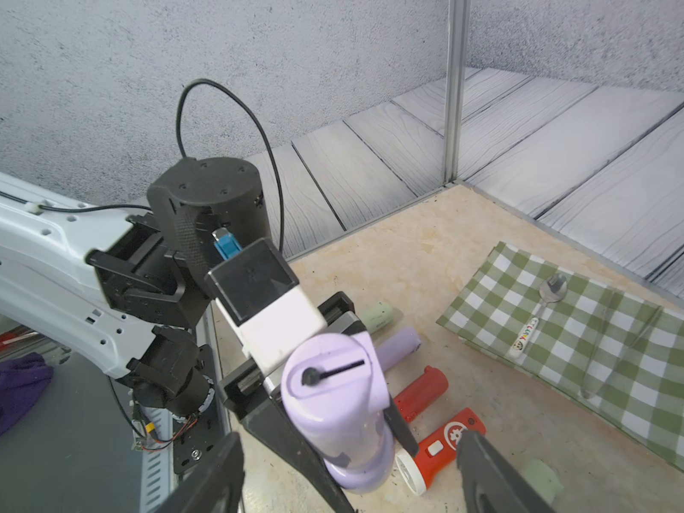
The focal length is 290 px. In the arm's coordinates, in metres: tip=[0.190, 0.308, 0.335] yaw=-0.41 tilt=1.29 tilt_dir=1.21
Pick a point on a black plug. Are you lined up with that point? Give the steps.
Black plug: at (311, 375)
Going straight down, the gripper lands at: (355, 437)
Offset right in the image ≈ -0.013 m
Offset up in the image ≈ 0.014 m
Image right, in the arm's axes = (cos(yaw), sin(yaw)) = (cos(-0.41), sin(-0.41)) = (0.917, -0.399)
Image up, in the arm's axes = (-sin(yaw), cos(yaw)) = (0.399, 0.917)
Move = offset right × image right + offset up × image up = -0.013 × (0.917, -0.399) + 0.014 × (0.399, 0.917) = (-0.006, 0.018) m
New position = tip + move = (0.190, 0.308) + (-0.006, 0.018) = (0.184, 0.326) m
Length of the move = √((-0.006)² + 0.018²) = 0.019 m
Lined up (within 0.02 m)? 0.019 < 0.02, so yes
